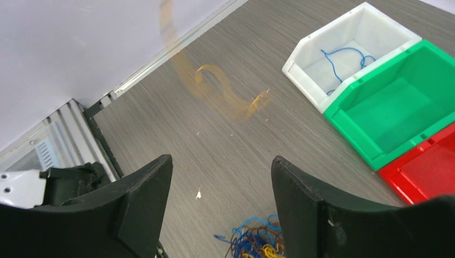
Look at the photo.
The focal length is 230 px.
[INFO] the green bin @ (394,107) lateral side vs the fingertips: right
[INFO] the green bin observed depth: 0.40 meters
